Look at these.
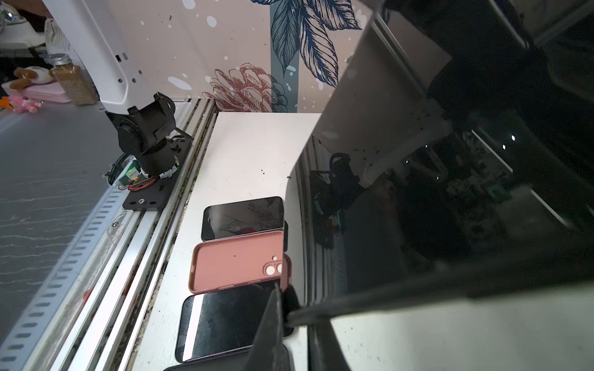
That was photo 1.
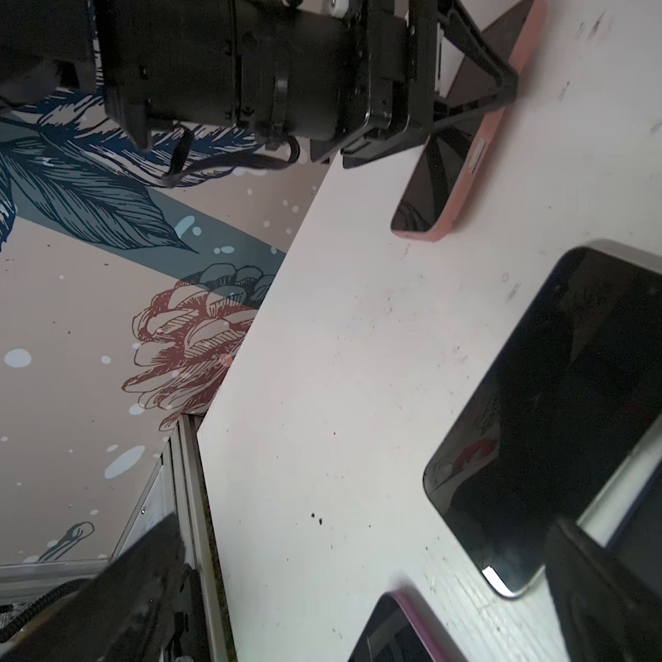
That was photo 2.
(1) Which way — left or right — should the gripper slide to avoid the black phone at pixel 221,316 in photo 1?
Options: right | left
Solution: right
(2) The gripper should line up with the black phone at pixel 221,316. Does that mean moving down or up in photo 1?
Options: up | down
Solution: down
